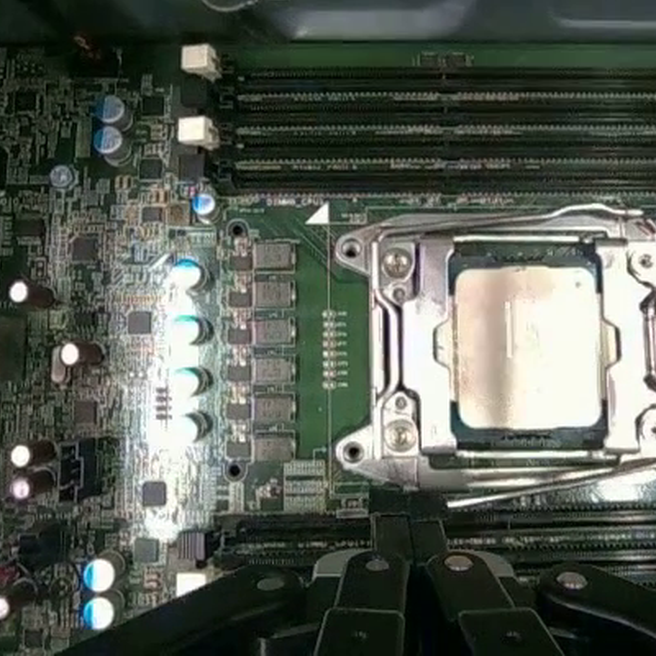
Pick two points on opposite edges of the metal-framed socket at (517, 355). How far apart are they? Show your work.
Actual span ~ 7.8 cm
Edges: (508, 215), (526, 495)
Apparent span = sqrt((526 - 508)**2 + (495 - 215)**2) = 281 px
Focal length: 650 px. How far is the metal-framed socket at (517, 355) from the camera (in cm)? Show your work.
Distance from the camera = focal length * actual span / apparent span = 650 * 7.8 / 281 = 18.0 cm
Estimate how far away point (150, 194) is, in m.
0.188
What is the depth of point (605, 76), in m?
0.193
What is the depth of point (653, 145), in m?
0.191
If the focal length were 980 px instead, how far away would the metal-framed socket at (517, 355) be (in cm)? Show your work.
Distance from the camera = focal length * actual span / apparent span = 980 * 7.8 / 281 = 27.2 cm
